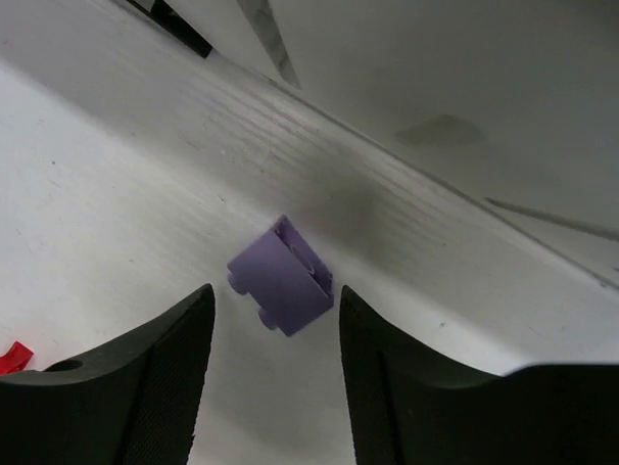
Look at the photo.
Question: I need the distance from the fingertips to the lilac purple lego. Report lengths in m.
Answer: Approx. 0.017 m

